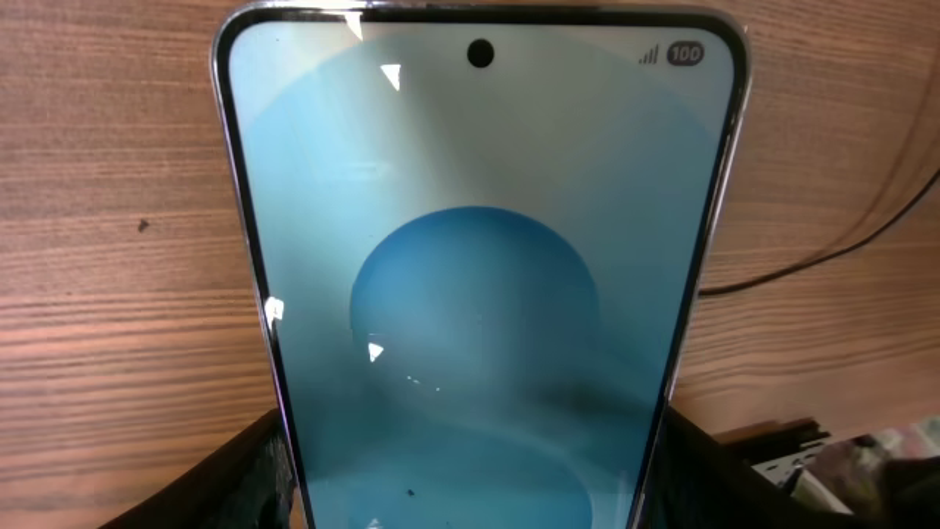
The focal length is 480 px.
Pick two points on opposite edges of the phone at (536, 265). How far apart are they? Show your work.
Physical span ≈ 7.1 cm
Edges: (251, 265), (699, 265)
Span in pixels = 699 − 251 = 448 px
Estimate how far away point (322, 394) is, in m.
0.083
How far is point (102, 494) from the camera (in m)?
0.251
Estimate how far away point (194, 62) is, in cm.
16.4
